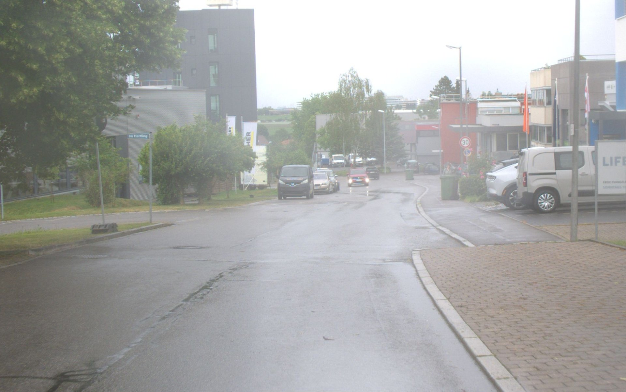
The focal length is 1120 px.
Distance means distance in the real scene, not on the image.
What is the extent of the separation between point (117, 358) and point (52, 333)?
5.07 ft

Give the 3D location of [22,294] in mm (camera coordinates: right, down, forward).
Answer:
(-3591, 1272, 13937)

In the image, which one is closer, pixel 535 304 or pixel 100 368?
pixel 100 368

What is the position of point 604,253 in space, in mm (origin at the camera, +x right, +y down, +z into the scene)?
(4729, 975, 17970)

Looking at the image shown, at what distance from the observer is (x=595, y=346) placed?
9.40 metres

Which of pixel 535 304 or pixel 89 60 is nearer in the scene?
pixel 535 304

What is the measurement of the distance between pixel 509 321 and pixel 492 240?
12.1m

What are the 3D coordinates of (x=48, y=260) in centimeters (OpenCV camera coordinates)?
(-445, 114, 1895)

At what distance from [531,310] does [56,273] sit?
7599mm

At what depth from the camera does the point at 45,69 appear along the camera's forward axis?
1740 cm

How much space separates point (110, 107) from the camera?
72.2 feet

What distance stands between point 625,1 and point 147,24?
75.7 feet

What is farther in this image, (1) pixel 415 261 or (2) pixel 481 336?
(1) pixel 415 261

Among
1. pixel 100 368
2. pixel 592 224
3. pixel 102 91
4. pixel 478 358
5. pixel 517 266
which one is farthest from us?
pixel 592 224

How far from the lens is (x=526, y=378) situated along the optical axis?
8135 mm

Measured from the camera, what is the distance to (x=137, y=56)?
838 inches

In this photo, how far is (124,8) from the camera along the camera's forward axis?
2017 centimetres

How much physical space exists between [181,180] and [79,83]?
33395 mm

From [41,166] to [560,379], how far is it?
14.3 metres

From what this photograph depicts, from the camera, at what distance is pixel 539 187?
1197 inches

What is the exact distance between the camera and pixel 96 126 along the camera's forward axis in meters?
22.9

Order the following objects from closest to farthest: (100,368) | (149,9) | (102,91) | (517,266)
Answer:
1. (100,368)
2. (517,266)
3. (102,91)
4. (149,9)

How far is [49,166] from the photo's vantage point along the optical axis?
20377 mm
